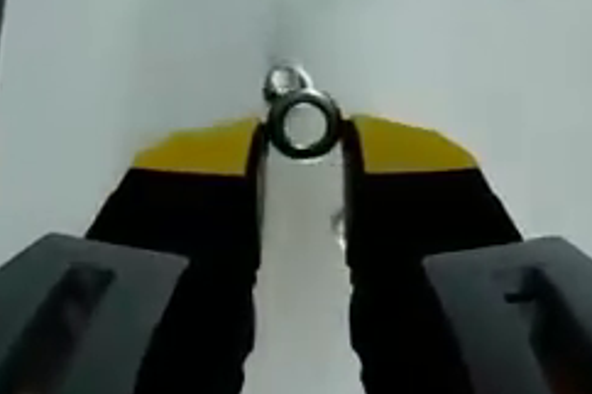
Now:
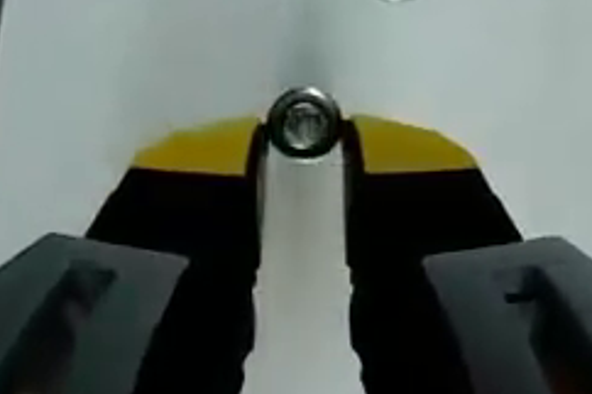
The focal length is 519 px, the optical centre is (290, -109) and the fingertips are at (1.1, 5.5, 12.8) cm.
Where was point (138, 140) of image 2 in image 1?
[137, 142]
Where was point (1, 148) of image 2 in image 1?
[1, 157]
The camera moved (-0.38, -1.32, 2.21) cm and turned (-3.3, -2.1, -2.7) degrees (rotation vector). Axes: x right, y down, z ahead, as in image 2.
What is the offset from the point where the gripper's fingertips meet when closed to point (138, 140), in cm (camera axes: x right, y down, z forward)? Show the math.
Same point in image 1: (137, 142)
Lens distortion: too large to triangulate
Estimated depth ≈ 17.9 cm
Right of the camera ≈ -5.9 cm
Down from the camera ≈ 9.7 cm
From the fingertips = (right, down, depth) - fingertips = (-5.9, 9.7, 17.9) - (1.1, 5.5, 12.8) = (-7.0, 4.2, 5.1) cm
Would closing now pinch that exact spot? no
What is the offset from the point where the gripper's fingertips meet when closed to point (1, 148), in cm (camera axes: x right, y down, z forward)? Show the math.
Same point in image 1: (1, 157)
Lens distortion: too large to triangulate
Estimated depth ≈ 17.6 cm
Right of the camera ≈ -12.3 cm
Down from the camera ≈ 11.0 cm
From the fingertips = (right, down, depth) - fingertips = (-12.3, 11.0, 17.6) - (1.1, 5.5, 12.8) = (-13.4, 5.5, 4.8) cm
Would closing now pinch that exact spot? no
